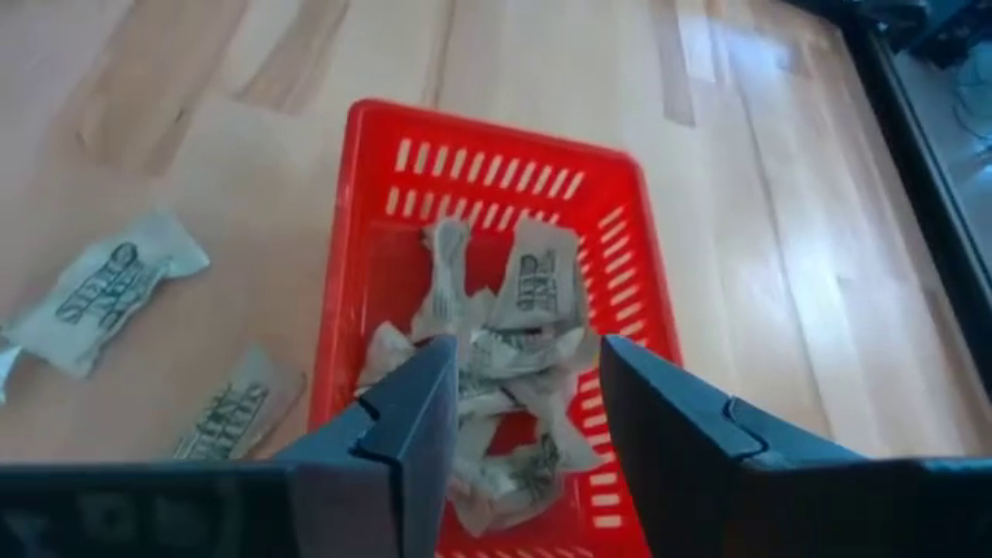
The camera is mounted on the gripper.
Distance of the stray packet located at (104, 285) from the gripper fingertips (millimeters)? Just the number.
147
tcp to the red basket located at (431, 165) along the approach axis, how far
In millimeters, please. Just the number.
98
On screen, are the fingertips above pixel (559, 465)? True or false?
True.
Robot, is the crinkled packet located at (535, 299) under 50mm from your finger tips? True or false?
False.
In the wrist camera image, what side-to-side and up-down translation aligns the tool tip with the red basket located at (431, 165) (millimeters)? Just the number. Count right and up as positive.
(-34, +28)
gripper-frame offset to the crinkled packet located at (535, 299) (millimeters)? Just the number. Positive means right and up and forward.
(+6, -21, +85)
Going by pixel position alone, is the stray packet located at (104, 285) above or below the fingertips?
Above.
